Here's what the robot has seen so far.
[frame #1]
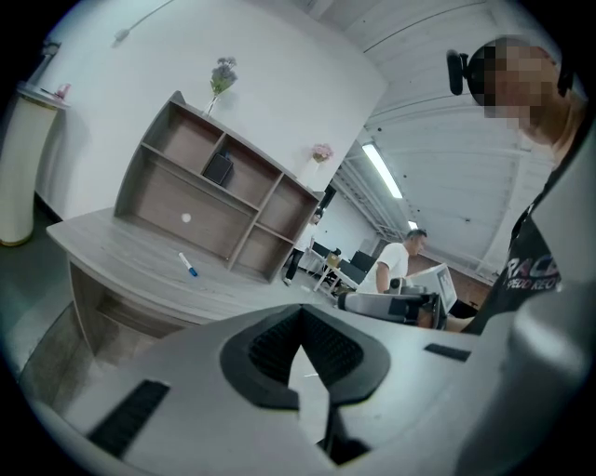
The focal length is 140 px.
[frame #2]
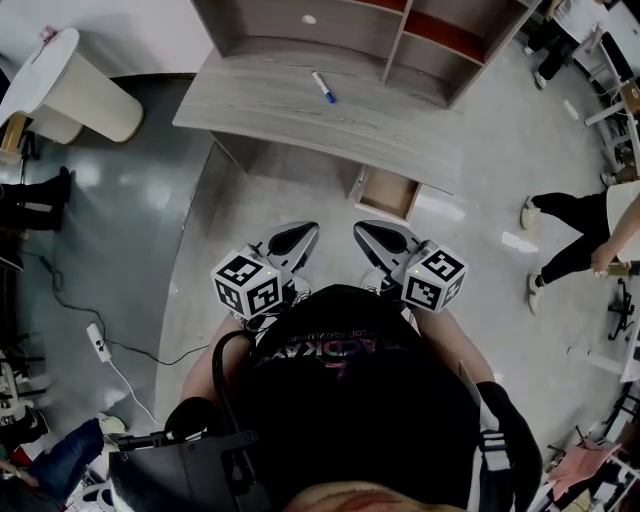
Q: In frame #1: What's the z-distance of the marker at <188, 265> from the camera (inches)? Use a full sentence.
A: In camera coordinates, the marker at <188, 265> has a depth of 13.1 in.
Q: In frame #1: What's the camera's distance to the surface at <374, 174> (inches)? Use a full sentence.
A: The distance between the camera and the surface at <374, 174> comes out to 72.6 in.
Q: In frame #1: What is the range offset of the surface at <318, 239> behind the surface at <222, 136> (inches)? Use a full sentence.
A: With the surface at <222, 136> set to zero depth, the surface at <318, 239> sits at 107.4 in.
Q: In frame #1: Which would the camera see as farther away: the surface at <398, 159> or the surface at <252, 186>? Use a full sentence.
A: Measured from the camera, the farther of the surface at <398, 159> and the surface at <252, 186> is the surface at <398, 159>.
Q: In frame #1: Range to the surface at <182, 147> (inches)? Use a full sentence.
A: The distance between the camera and the surface at <182, 147> comes out to 13.5 in.
